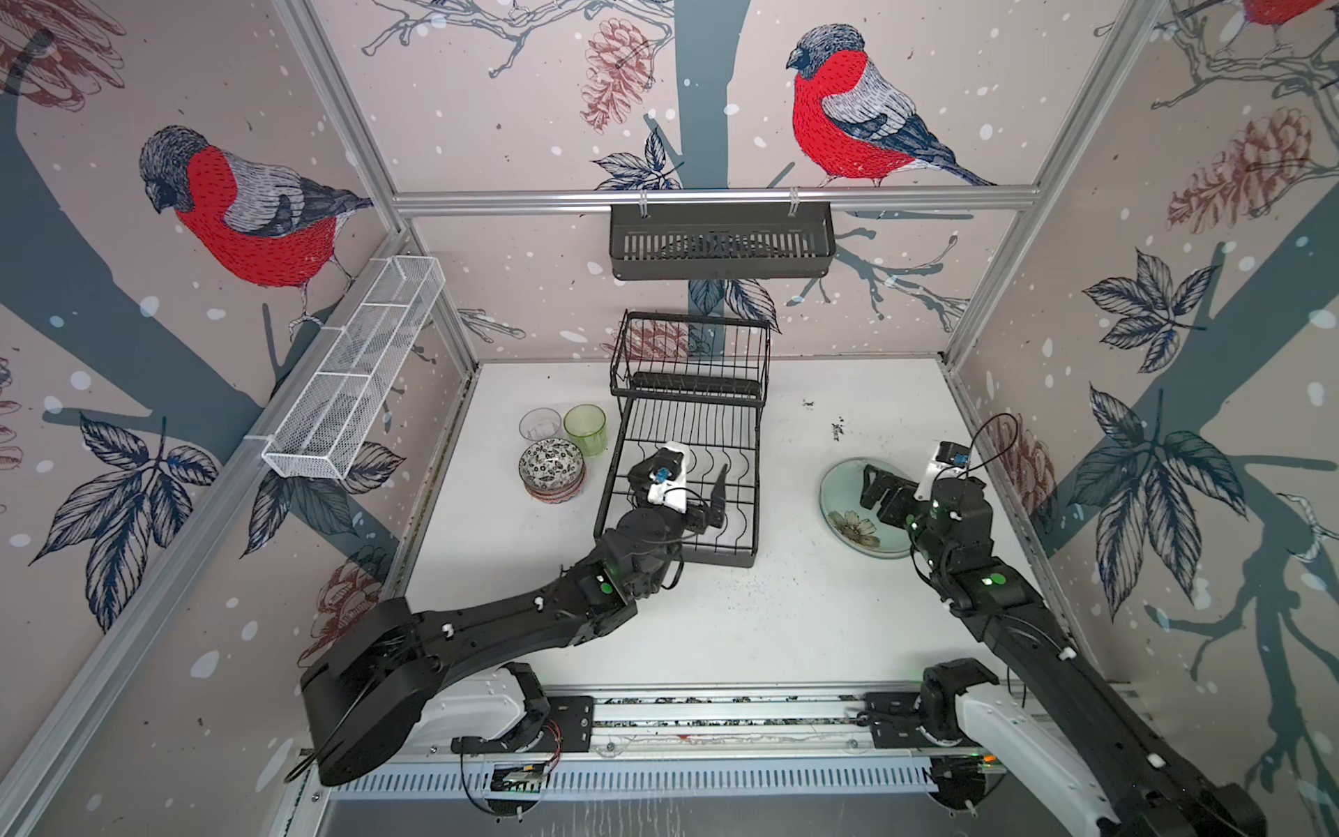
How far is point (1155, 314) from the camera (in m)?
0.711
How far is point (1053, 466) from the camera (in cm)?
93.6
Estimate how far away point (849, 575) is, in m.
0.895
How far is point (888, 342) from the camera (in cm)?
123.9
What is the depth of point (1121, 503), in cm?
77.9
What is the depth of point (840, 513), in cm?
93.7
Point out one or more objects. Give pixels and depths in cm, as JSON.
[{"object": "clear glass tumbler", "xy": [547, 424], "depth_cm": 105.9}, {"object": "pink floral bowl", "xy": [556, 464], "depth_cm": 99.0}, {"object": "green glass tumbler", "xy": [584, 424], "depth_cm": 103.3}]
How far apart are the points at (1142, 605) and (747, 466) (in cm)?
63.2
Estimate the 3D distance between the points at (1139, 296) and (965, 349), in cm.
48.6
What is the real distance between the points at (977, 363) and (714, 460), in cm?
68.8
